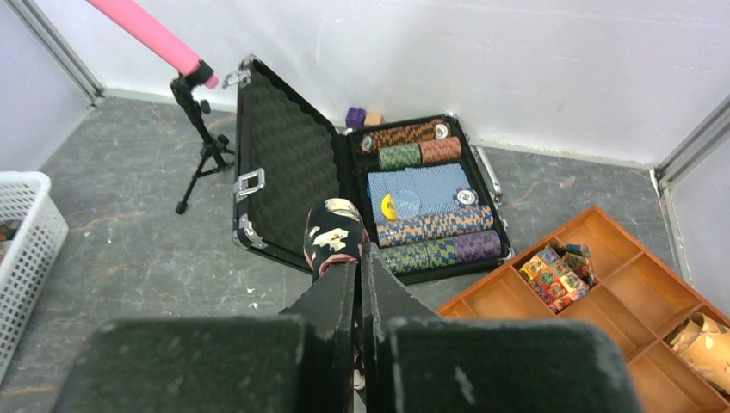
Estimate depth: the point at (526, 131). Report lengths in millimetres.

about 664 mm

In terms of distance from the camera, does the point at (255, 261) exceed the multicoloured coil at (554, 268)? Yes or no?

yes

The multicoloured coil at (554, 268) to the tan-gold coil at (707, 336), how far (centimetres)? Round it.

about 17 cm

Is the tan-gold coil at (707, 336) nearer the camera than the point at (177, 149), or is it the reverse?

the tan-gold coil at (707, 336)

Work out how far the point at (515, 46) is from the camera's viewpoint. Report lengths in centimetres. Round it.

about 54 cm

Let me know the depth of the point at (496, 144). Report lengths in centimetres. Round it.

about 68 cm

